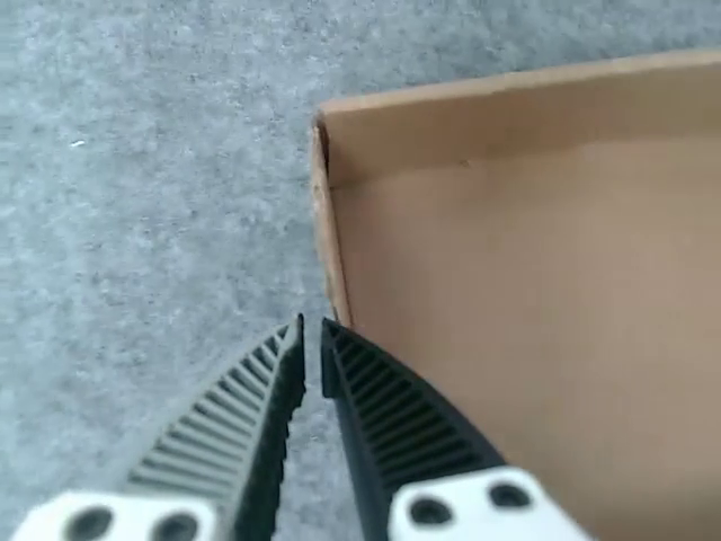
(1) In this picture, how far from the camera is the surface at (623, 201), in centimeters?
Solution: 20.3 cm
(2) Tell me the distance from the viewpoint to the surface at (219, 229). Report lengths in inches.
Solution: 7.5 in
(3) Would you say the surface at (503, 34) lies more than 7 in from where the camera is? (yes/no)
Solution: Yes
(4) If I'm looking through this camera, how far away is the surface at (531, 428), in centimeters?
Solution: 18.8 cm
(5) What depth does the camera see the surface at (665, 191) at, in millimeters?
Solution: 203 mm
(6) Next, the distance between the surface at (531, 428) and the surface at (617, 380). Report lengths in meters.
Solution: 0.038 m
